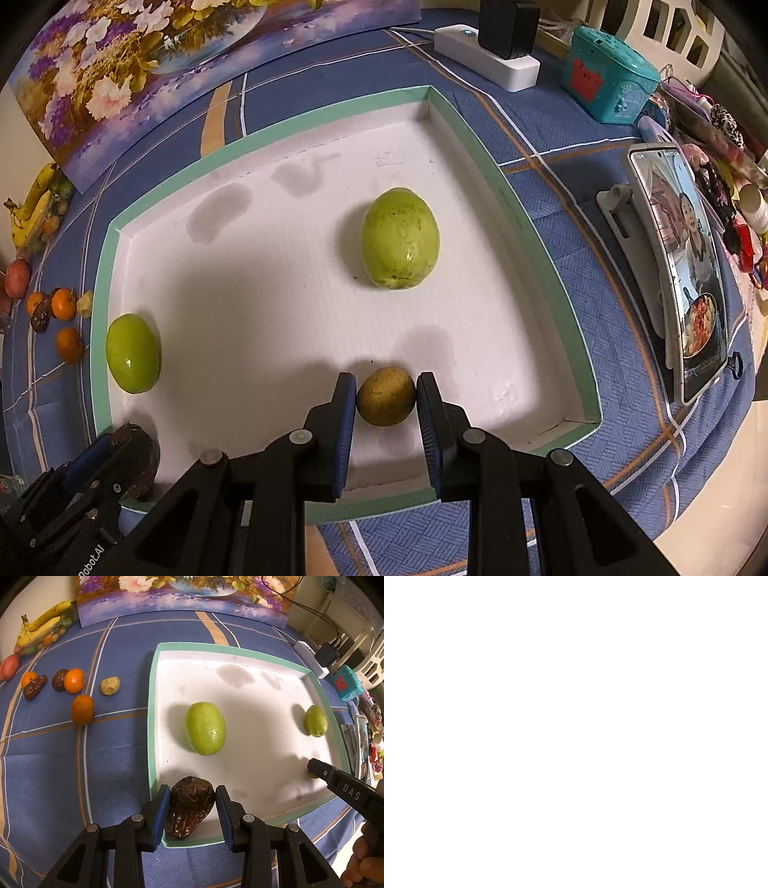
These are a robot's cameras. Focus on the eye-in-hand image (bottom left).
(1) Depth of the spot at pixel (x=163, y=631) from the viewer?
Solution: 24 centimetres
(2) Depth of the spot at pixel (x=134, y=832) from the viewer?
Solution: 6 centimetres
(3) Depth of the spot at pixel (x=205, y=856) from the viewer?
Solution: 11 centimetres
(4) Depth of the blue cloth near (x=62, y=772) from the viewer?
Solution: 13 centimetres
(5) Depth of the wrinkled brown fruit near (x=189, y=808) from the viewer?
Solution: 11 centimetres
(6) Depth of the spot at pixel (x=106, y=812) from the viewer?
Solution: 12 centimetres
